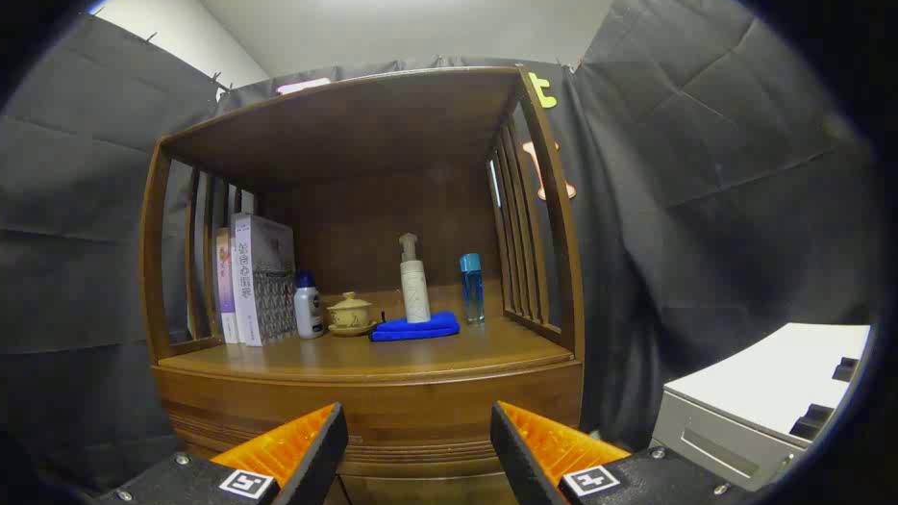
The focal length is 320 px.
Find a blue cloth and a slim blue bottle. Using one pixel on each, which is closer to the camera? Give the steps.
Blue cloth: at (392, 330), depth ≈ 49.0 cm
Slim blue bottle: at (469, 263), depth ≈ 55.5 cm
Comparison: 49.0 < 55.5
Answer: blue cloth
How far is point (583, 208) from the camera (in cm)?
111.8
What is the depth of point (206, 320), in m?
0.463
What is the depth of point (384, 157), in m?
0.572
